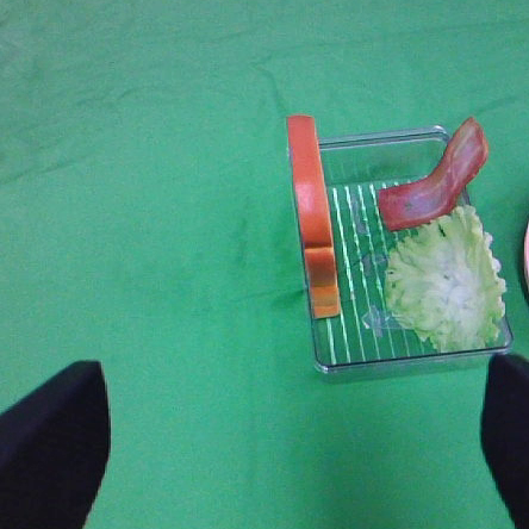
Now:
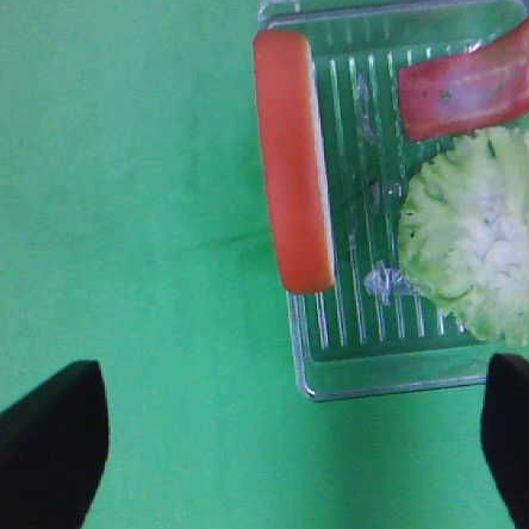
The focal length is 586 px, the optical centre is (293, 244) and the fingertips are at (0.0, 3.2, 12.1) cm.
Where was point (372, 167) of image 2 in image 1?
[364, 247]
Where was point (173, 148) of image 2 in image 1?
[229, 239]
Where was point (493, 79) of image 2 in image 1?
[437, 190]
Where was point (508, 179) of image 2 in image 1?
[454, 244]
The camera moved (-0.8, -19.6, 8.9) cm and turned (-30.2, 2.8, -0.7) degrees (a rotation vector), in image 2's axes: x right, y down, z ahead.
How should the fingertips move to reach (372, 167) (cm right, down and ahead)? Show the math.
Match in image 1: (364, 247)
Lens distortion: small
Corrected for the turn = (364, 247) rotated by (30.2, -2.8, 0.7) degrees = (345, -91)
Disparity in y = -91 - 167 = -258 px
Pixels from centre = -91 - 244 = -335 px
Depth = (focal length * move down - pixels from centre * move ahead) / disparity = (586 * (-19.6) - (-335) * 8.9) / (-258) = (-11485.6 - (-2981.5)) / (-258) = -8504.1 / (-258) = 33.0 cm
Right of the camera = (x - centre x) * depth / focal length = (372 - 293) * 33.0 / 586 = 4.4 cm
Down from the camera = (y - centre y) * depth / focal length = (167 - 244) * 33.0 / 586 = -4.3 cm
From the fingertips = (right, down, depth) - fingertips = (4.4, -4.3, 33.0) - (0.0, 3.2, 12.1) = (4.4, -7.5, 20.9) cm
Between the fingers? no
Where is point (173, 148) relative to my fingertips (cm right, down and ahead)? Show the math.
Match in image 1: (229, 239)
Lens distortion: small
Corrected for the turn = (229, 239) rotated by (30.2, -2.8, 0.7) degrees = (188, -106)
Disparity in y = -106 - 148 = -254 px
Pixels from centre = -106 - 244 = -350 px
Depth = (focal length * move down - pixels from centre * move ahead) / disparity = (586 * (-19.6) - (-350) * 8.9) / (-254) = (-11485.6 - (-3115)) / (-254) = -8370.6 / (-254) = 33.0 cm
Right of the camera = (x - centre x) * depth / focal length = (173 - 293) * 33.0 / 586 = -6.8 cm
Down from the camera = (y - centre y) * depth / focal length = (148 - 244) * 33.0 / 586 = -5.4 cm
From the fingertips = (right, down, depth) - fingertips = (-6.8, -5.4, 33.0) - (0.0, 3.2, 12.1) = (-6.8, -8.6, 20.9) cm
Between the fingers? no
